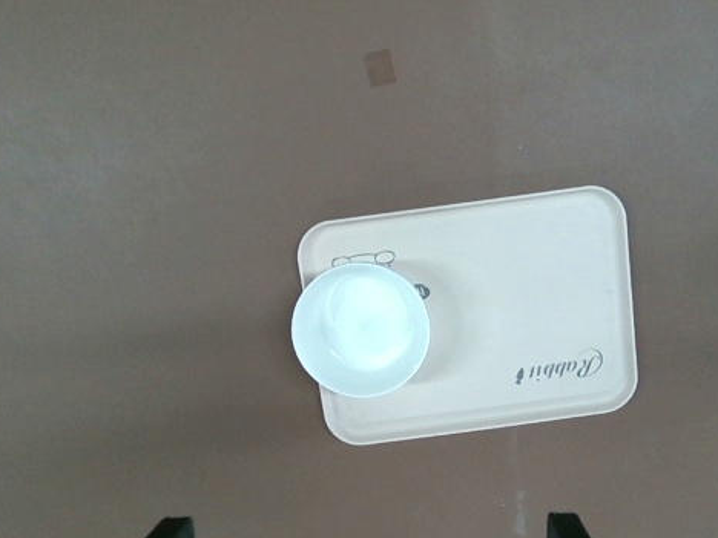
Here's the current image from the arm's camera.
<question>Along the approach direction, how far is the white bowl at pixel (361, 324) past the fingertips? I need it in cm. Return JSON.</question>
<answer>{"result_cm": 39.2}</answer>
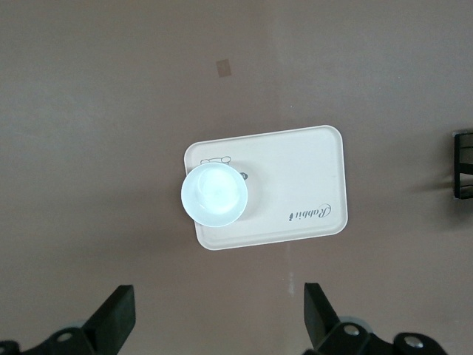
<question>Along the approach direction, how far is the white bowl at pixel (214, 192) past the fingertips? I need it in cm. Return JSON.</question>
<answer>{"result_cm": 39.2}</answer>
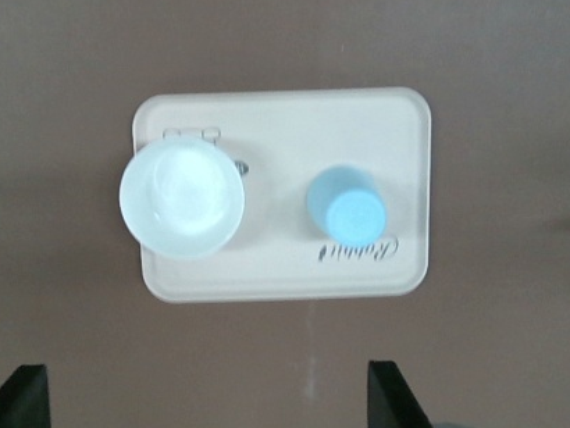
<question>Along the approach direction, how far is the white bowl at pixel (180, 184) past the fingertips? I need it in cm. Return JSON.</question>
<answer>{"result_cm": 39.2}</answer>
